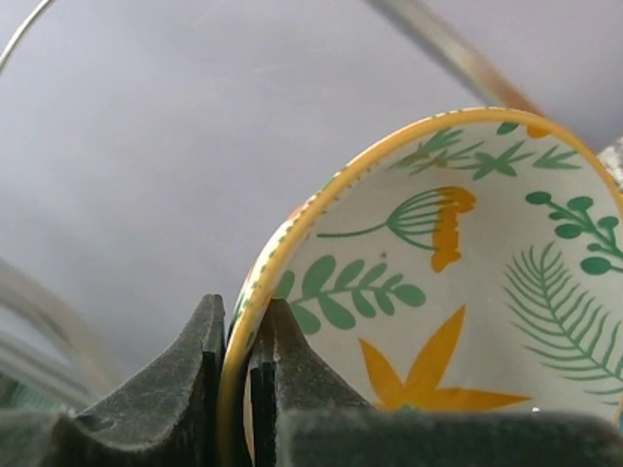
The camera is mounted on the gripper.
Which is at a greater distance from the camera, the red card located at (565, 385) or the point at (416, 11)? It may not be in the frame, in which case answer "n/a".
n/a
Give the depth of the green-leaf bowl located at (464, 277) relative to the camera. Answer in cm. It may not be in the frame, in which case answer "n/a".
17.8
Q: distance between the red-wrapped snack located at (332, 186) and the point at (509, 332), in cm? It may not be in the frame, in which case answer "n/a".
n/a
